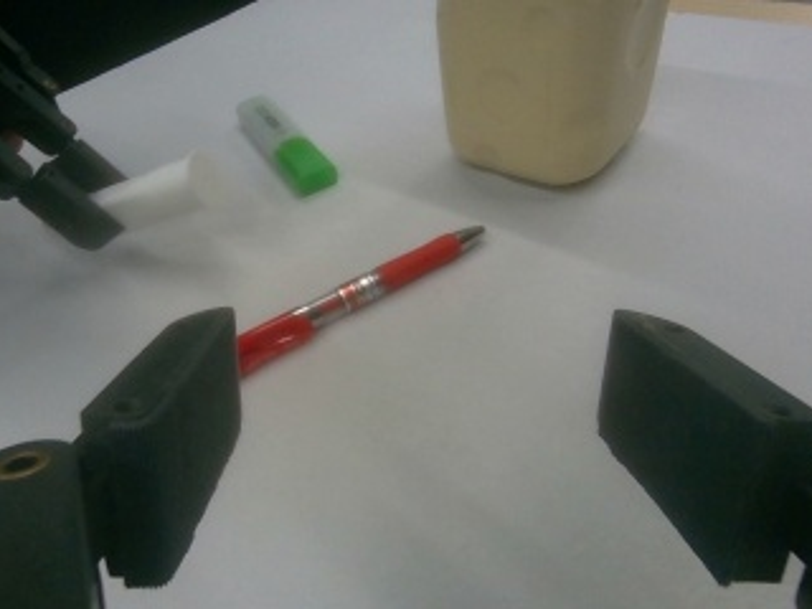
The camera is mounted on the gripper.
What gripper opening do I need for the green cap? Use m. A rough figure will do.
about 0.02 m

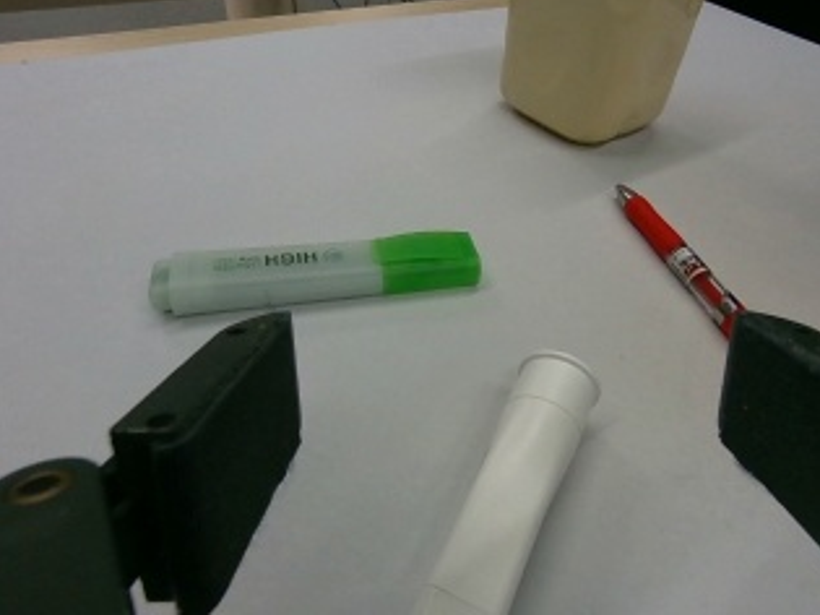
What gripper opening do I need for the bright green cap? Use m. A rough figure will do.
about 0.02 m

